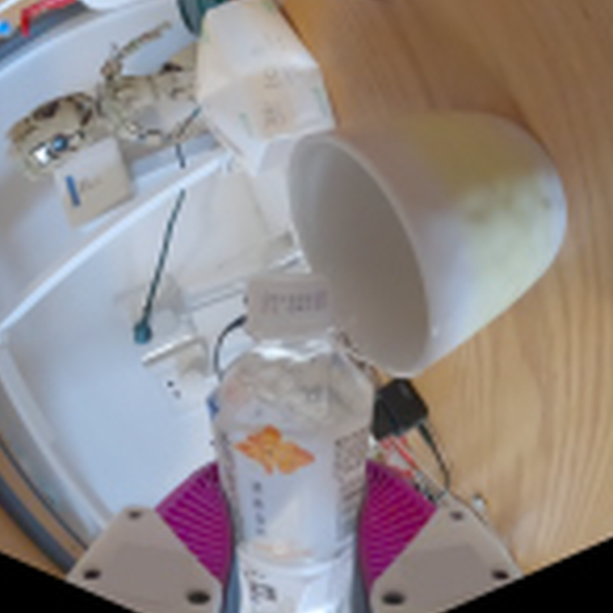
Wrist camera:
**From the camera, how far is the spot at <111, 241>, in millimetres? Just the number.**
397

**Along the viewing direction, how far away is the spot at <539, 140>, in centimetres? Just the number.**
11

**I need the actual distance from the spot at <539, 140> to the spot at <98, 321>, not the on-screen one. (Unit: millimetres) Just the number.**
468

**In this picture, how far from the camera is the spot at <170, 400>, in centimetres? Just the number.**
45

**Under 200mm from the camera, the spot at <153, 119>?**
No.

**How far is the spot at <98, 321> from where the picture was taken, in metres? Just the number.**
0.41

